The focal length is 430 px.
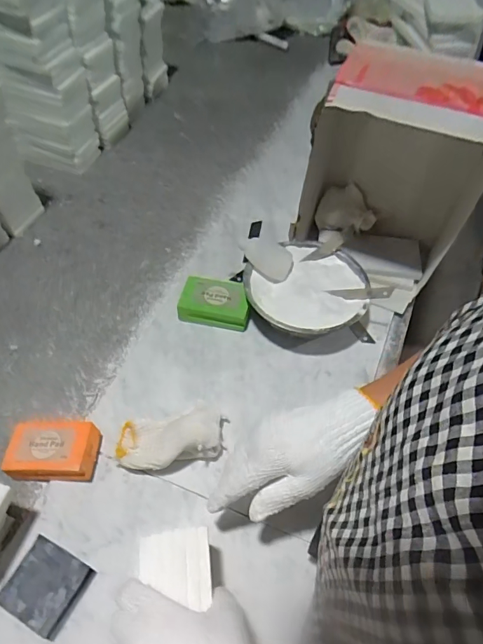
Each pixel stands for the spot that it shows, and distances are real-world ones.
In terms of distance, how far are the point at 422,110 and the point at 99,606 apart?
590 mm

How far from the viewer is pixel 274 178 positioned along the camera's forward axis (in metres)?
0.868

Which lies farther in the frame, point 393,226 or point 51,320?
point 393,226

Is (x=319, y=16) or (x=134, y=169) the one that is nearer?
(x=134, y=169)

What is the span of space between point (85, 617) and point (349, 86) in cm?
60.4

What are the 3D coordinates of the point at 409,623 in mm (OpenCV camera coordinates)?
(70, 127, 164)

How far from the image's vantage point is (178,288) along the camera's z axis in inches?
25.77

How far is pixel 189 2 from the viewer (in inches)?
58.60

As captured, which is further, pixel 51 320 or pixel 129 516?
pixel 51 320

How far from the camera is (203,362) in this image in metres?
0.557

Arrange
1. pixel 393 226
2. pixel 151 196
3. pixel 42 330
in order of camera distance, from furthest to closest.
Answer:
pixel 151 196 → pixel 393 226 → pixel 42 330

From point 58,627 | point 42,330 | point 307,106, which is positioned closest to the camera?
point 58,627

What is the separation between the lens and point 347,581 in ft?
0.717

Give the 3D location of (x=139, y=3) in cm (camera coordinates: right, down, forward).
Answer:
(-20.9, -61.6, 96.9)

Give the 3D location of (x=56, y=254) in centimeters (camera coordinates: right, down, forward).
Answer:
(-29.8, -10.0, 69.8)

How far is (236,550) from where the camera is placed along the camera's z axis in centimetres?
40.9

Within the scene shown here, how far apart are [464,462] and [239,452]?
235mm

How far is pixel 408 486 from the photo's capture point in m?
0.202

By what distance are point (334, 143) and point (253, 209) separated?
243 millimetres

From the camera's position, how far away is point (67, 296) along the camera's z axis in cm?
64.8

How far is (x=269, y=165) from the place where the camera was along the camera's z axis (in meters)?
0.892

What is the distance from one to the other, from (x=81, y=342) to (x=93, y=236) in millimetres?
223

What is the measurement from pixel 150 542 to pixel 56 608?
0.404ft
